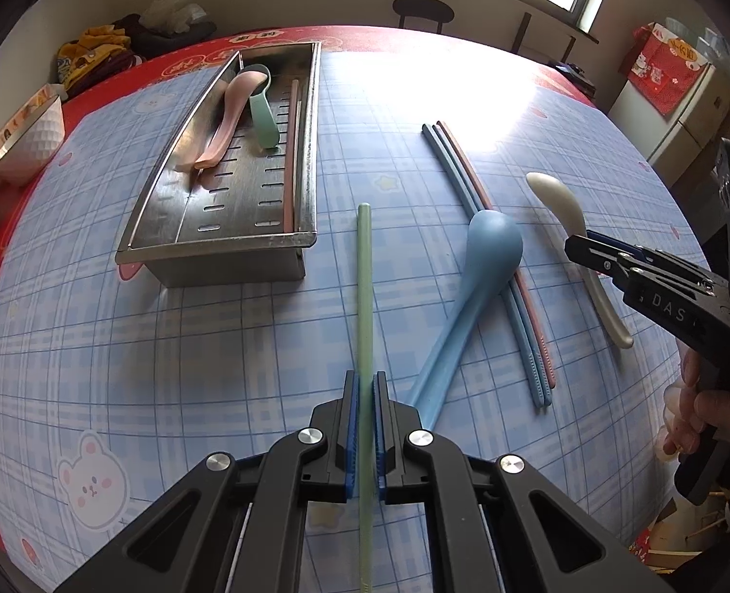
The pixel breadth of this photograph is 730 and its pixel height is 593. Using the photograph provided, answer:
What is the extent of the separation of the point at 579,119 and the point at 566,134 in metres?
0.128

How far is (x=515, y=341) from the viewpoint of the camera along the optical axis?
0.147m

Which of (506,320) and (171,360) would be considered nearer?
(171,360)

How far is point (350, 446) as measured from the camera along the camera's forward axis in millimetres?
75

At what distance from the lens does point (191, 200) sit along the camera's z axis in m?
0.168

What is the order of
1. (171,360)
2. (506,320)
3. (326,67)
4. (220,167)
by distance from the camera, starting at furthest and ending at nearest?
(326,67)
(220,167)
(506,320)
(171,360)

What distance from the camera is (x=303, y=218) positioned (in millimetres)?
117

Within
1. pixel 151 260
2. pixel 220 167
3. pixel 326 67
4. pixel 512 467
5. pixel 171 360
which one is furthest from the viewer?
pixel 326 67

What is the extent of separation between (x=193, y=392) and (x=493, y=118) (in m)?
0.348

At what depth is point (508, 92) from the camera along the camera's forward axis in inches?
12.16

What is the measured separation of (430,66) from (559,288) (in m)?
0.343

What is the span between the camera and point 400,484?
0.062m

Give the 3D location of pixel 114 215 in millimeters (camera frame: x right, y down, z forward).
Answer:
(-188, -62, 159)

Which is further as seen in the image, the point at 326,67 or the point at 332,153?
the point at 326,67

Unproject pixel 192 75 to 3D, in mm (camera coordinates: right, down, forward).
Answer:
(-230, -299, 267)

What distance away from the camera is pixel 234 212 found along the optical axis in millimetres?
165

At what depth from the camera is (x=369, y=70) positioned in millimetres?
280

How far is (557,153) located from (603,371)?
0.236 meters

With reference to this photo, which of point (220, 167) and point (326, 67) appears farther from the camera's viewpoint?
point (326, 67)

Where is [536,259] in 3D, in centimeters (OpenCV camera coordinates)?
(11.4, -2.5, 17.4)

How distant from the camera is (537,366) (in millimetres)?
137

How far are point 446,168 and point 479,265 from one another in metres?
0.092

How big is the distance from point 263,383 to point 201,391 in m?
0.032
